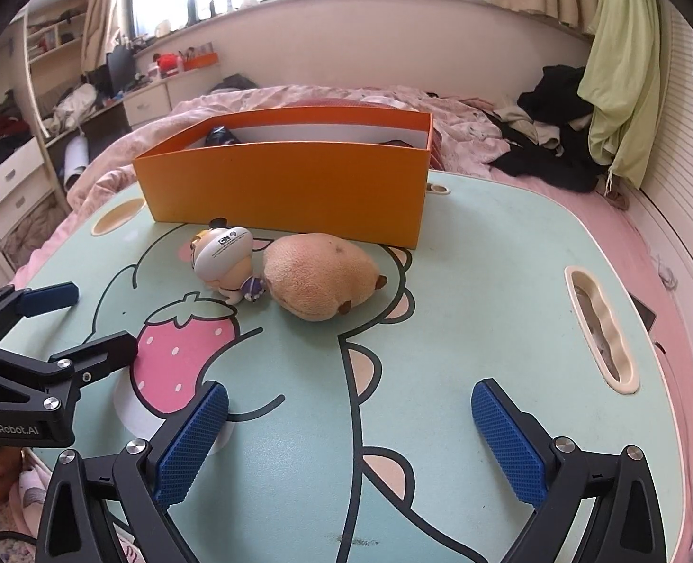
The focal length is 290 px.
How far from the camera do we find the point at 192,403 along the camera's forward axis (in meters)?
0.08

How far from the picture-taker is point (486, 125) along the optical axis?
730 millimetres

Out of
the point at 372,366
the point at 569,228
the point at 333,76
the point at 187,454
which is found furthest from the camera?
the point at 333,76

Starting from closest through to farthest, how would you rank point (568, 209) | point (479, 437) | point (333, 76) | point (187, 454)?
point (187, 454)
point (479, 437)
point (568, 209)
point (333, 76)

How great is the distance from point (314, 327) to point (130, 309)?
120mm

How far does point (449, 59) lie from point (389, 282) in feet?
4.22

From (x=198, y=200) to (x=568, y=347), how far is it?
10.25 inches

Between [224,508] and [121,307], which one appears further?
[121,307]

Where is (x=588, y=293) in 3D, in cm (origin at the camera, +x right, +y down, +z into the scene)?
(17.2, 0.5, 15.5)

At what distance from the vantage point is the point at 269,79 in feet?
3.77

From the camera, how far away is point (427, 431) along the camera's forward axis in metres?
0.10

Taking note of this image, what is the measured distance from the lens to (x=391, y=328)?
13.5 centimetres

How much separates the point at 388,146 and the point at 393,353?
0.10 metres

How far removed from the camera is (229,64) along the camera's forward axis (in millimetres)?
1098

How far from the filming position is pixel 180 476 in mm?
59

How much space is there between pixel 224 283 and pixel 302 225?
71mm

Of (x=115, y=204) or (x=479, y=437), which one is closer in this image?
(x=479, y=437)

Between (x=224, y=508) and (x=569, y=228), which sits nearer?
(x=224, y=508)

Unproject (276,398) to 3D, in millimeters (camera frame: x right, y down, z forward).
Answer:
(-29, 47, 109)

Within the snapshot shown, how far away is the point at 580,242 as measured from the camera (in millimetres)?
193

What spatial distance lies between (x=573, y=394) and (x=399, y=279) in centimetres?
11.3

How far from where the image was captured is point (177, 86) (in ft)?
3.11

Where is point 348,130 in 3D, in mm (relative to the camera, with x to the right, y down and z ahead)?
(2, -139, 243)
